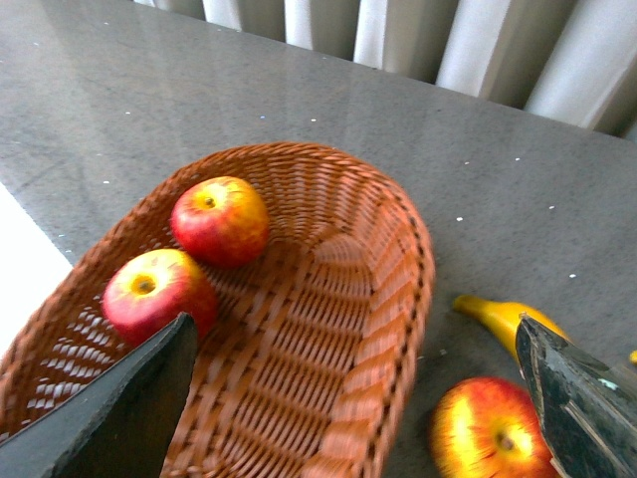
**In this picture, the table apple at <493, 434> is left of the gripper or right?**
Right

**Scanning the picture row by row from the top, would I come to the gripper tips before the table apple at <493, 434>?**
Yes

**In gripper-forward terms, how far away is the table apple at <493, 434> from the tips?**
6.0cm

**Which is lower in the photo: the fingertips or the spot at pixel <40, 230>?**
The fingertips

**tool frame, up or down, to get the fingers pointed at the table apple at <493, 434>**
Down

